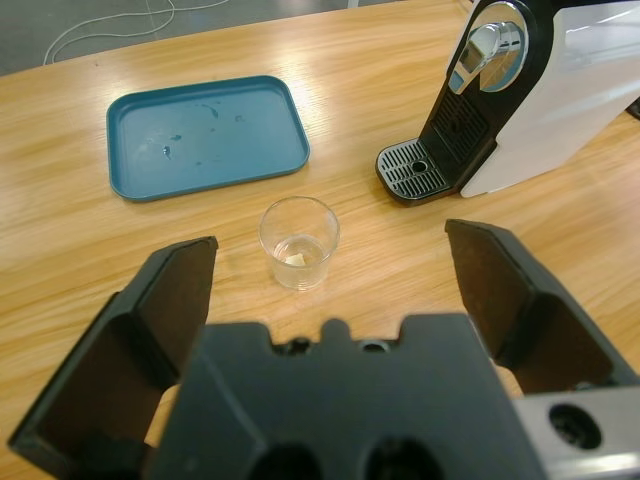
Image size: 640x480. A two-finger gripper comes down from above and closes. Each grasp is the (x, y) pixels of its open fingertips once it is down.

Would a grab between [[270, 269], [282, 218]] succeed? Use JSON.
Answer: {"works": false, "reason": "finger_hits_object"}

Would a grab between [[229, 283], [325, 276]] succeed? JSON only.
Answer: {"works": false, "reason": "misses"}

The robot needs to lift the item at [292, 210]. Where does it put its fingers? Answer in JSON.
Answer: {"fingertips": [[252, 240], [345, 242]]}

